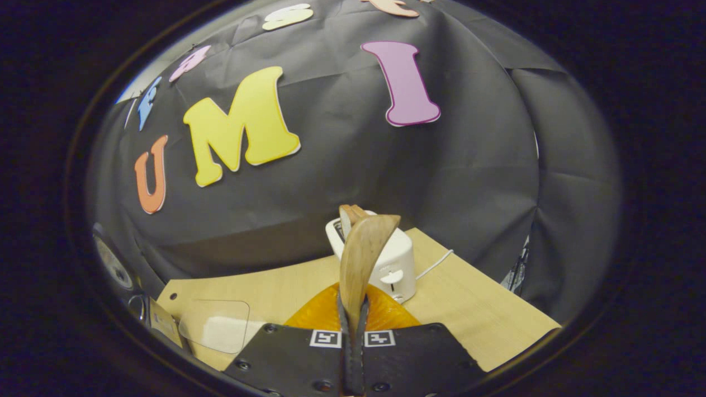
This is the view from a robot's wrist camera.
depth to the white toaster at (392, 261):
23.9 centimeters
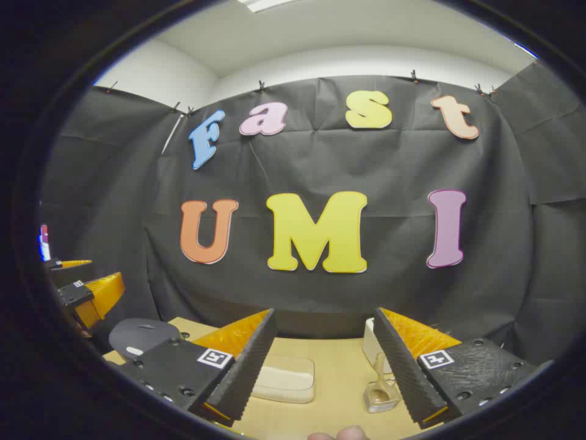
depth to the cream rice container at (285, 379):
36.1 centimeters
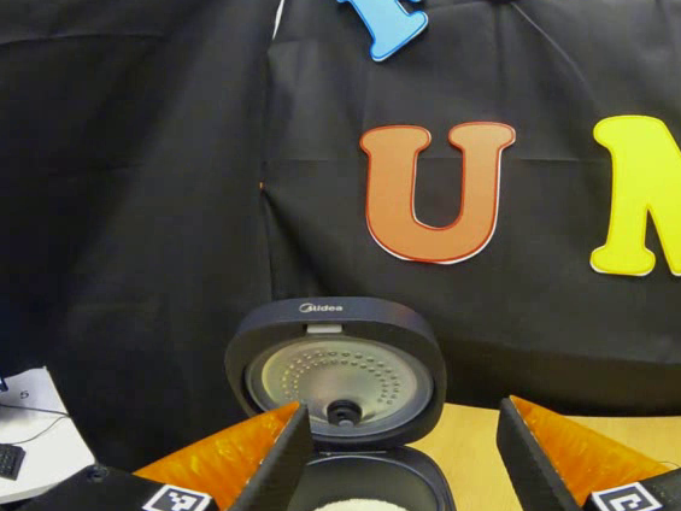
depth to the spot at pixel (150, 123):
75.8 centimeters
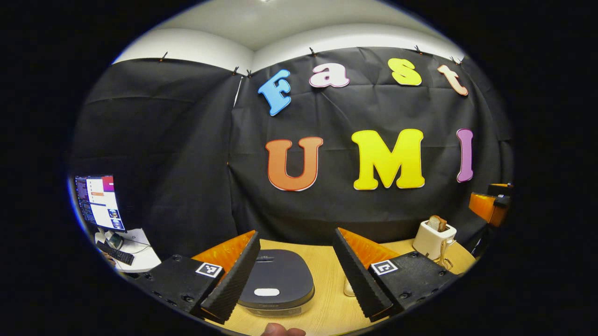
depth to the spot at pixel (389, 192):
53.0 centimeters
